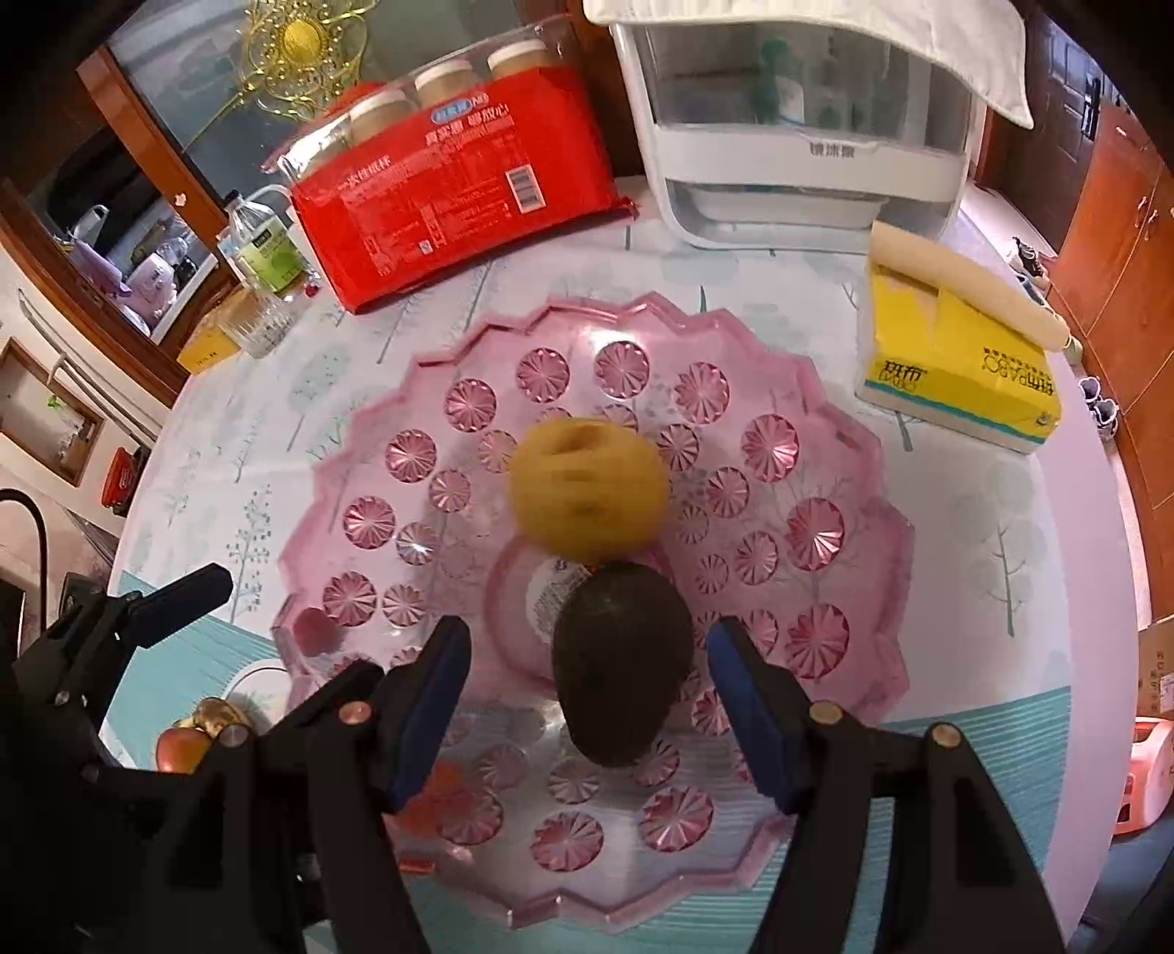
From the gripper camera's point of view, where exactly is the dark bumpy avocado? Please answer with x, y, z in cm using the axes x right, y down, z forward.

[1.3, 4.3, 15.4]

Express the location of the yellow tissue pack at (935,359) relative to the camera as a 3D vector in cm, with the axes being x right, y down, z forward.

[18.2, -7.6, 17.3]

